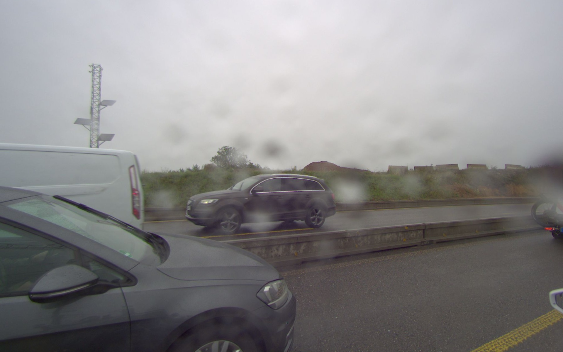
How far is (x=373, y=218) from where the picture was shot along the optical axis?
11.4 metres

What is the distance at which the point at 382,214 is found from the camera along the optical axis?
12.6m

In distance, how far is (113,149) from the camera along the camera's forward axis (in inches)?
184

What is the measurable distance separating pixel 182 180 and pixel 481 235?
8.03 metres

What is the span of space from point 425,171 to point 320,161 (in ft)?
49.5

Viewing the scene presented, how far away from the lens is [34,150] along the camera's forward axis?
4114mm

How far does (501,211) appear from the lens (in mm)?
7574

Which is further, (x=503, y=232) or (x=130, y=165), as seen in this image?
(x=503, y=232)

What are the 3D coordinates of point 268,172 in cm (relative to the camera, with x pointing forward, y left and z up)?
(2399, 127, 42)

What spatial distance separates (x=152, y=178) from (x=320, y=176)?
2166 cm

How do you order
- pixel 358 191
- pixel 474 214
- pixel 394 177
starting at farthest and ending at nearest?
pixel 394 177 > pixel 358 191 > pixel 474 214

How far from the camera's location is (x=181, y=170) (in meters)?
5.16

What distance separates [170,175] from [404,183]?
93.0 ft

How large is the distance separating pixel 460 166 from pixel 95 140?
154ft

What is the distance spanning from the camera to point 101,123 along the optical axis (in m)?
4.54

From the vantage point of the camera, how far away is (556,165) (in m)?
45.7

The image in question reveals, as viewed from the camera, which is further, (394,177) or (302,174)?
(394,177)

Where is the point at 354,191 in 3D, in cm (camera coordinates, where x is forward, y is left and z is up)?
(2509, -620, -109)

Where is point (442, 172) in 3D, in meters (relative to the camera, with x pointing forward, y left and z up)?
(37.32, -20.46, 0.69)

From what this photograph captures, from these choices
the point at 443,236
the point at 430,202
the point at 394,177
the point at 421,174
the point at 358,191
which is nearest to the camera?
the point at 443,236

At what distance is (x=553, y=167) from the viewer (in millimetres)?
44073

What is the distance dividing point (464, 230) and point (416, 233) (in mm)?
2109

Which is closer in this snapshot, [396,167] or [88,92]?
[88,92]
